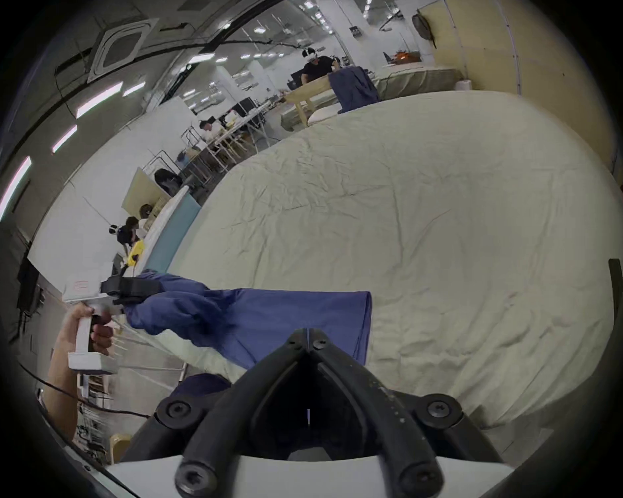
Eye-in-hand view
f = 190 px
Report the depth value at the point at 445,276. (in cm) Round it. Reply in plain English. Approximately 22 cm.
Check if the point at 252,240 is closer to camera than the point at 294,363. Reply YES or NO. NO
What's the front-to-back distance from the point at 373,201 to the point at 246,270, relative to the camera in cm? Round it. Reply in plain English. The point at 246,270 is farther by 7 cm.
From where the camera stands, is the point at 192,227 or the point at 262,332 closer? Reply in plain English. The point at 262,332 is in front.
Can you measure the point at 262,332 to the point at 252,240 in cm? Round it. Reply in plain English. About 27 cm apart.
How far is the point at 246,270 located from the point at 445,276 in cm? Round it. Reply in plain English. My estimate is 41 cm.
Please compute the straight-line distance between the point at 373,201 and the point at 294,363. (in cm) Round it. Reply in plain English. 36 cm
